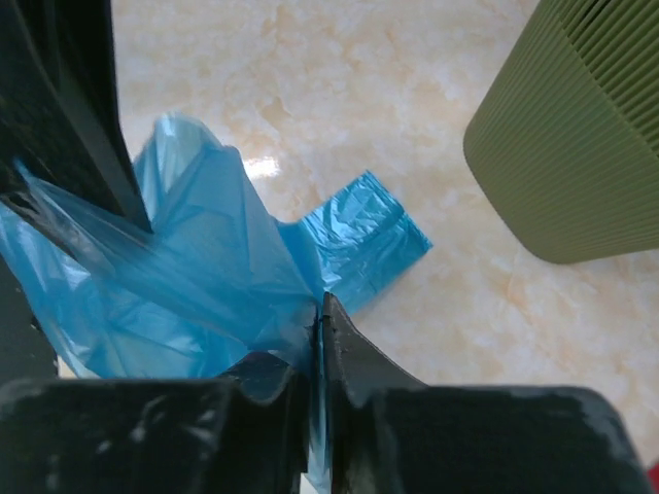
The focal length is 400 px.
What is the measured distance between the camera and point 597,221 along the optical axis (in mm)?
313

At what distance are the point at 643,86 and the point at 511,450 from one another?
0.266m

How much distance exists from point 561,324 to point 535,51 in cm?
27.0

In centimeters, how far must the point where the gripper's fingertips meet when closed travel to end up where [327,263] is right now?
25.7

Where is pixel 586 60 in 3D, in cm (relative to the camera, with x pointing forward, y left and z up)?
(24.2, -15.6, 11.6)

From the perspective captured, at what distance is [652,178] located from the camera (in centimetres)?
24.6

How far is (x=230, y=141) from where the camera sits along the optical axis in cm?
44.0

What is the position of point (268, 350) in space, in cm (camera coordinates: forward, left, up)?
(9.4, 1.4, -2.3)

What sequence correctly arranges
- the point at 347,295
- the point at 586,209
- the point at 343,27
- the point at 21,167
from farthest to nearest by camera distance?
the point at 343,27 → the point at 347,295 → the point at 586,209 → the point at 21,167

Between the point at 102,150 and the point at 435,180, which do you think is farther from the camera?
the point at 435,180

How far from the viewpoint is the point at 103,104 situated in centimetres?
8.8

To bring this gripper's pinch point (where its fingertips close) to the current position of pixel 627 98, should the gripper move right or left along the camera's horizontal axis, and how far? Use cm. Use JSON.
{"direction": "right", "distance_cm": 17.5}

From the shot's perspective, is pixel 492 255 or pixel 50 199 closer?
pixel 50 199

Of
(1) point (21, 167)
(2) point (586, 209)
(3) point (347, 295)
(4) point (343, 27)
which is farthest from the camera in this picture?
(4) point (343, 27)

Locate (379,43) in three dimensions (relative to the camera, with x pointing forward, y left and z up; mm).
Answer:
(475, -59, 245)

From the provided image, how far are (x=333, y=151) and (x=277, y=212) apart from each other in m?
0.092

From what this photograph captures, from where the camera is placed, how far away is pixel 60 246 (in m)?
0.078

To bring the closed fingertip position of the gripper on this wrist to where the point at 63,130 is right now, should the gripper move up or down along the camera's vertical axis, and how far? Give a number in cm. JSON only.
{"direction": "up", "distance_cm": 3.9}

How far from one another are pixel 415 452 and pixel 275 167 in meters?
0.423

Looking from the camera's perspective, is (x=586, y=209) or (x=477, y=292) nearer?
(x=586, y=209)

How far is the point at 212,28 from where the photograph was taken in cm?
47.0

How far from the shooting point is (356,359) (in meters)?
0.088

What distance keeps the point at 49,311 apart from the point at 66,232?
45mm

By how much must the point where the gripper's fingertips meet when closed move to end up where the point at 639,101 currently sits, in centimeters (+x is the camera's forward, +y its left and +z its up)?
(7.4, -17.8, 10.4)

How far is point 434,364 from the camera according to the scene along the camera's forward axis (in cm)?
39.8

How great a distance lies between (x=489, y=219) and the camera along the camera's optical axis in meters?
0.434

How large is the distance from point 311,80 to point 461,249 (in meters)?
0.253
